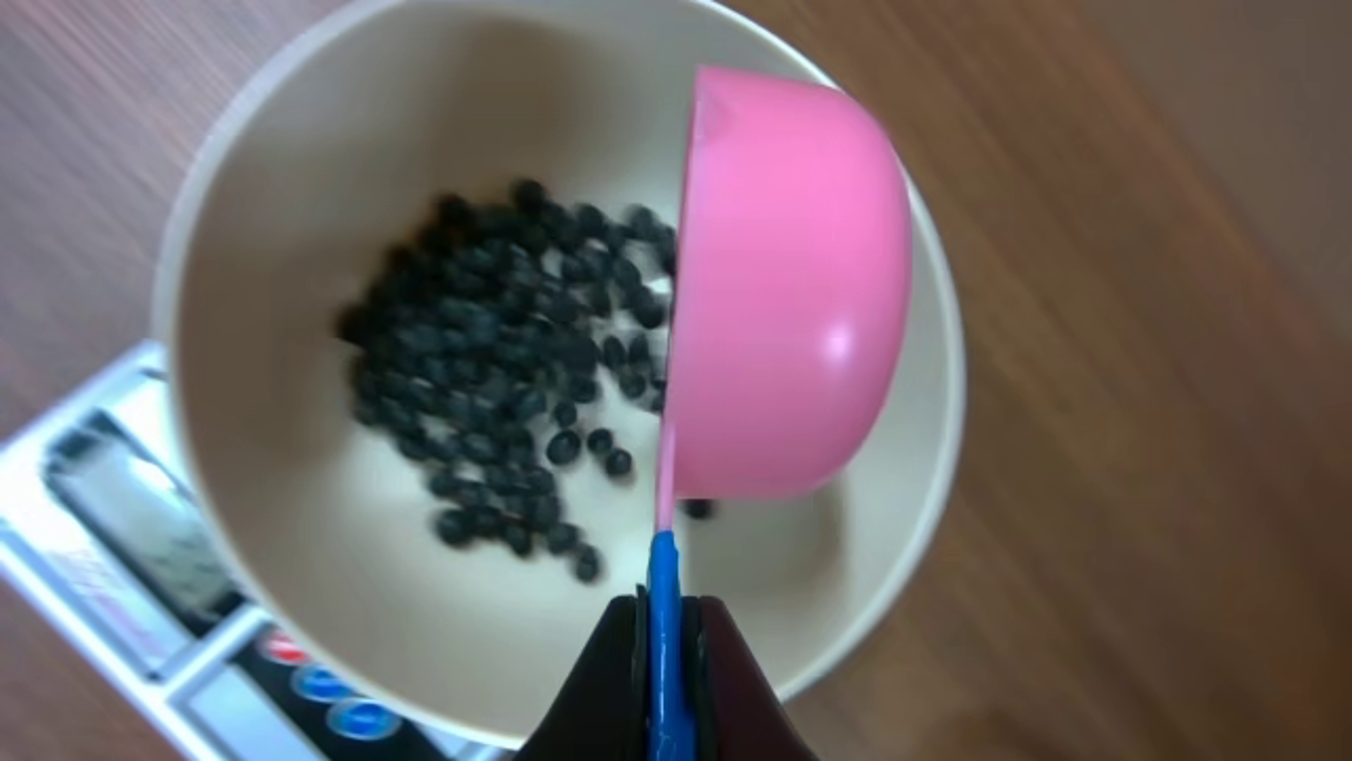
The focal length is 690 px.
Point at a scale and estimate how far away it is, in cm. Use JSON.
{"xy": [110, 561], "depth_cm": 18.2}
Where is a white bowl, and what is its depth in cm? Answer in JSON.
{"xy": [425, 98], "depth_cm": 16.3}
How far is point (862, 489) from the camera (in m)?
0.17
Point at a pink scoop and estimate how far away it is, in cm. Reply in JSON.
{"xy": [795, 212], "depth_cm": 9.1}
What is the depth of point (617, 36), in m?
0.17
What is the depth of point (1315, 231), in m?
0.34
